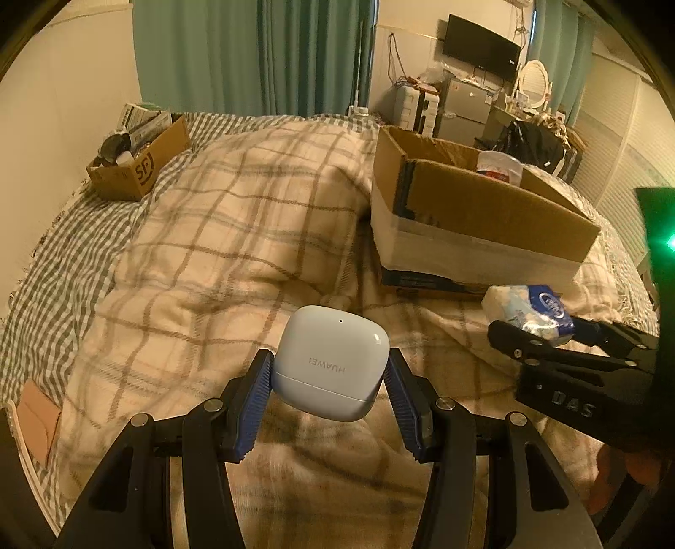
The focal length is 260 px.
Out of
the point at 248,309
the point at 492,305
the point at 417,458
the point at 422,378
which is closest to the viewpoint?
the point at 417,458

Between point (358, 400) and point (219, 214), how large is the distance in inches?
8.76

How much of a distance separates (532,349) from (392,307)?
124 mm

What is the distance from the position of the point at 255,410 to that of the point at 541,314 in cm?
17.7

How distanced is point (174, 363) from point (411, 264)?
186 millimetres

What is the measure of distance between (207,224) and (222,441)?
8.45 inches

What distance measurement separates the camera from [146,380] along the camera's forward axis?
0.14 meters

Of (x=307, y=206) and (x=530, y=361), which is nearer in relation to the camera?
(x=530, y=361)

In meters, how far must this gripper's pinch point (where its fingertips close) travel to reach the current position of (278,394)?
0.04

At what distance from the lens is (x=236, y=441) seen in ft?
0.21

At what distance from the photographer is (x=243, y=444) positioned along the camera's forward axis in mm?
66

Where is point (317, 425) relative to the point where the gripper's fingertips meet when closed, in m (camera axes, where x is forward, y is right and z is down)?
(0.023, -0.006, 0.054)

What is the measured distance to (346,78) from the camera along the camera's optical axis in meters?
1.67

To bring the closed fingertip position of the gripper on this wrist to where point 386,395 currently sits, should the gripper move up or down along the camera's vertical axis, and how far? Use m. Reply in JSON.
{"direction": "down", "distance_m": 0.039}

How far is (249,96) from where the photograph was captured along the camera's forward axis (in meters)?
1.49

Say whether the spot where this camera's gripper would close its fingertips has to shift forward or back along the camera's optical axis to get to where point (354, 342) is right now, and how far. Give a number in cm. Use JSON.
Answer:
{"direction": "back", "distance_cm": 2.5}

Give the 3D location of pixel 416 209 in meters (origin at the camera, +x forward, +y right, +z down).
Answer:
(0.154, 0.057, -0.051)

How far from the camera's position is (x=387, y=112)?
1848 millimetres

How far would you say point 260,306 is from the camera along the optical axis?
19.7 cm

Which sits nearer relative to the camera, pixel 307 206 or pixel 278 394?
pixel 278 394

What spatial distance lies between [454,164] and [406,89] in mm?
1695

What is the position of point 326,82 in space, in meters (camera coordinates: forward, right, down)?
(1.688, -0.008, -1.745)

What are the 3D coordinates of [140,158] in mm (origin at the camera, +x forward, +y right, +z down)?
(334, -337, -236)

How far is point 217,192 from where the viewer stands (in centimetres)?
26.2

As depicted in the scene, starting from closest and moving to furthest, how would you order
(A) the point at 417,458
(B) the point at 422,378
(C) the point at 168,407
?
(A) the point at 417,458 < (B) the point at 422,378 < (C) the point at 168,407

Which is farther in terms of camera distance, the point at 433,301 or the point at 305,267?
the point at 305,267

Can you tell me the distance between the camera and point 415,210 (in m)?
0.15
